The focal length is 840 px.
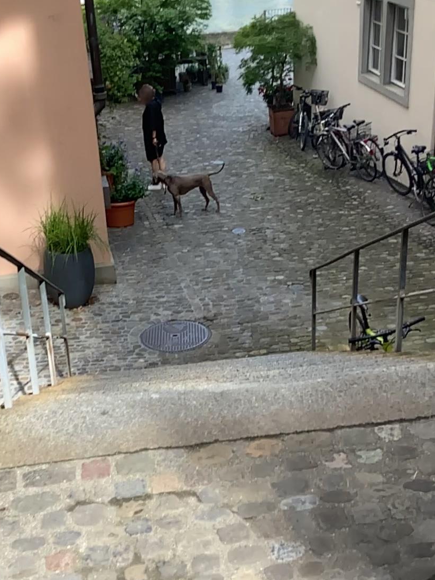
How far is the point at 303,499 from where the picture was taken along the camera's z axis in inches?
103

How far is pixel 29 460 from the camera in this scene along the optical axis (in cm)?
281

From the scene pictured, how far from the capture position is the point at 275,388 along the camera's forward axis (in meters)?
3.21

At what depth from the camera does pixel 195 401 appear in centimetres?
316

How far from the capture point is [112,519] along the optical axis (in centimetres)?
255

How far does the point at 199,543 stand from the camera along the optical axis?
2.45 metres

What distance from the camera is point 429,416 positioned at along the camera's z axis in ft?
9.85

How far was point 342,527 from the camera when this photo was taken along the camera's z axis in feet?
8.16

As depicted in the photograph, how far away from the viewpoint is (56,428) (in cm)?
306
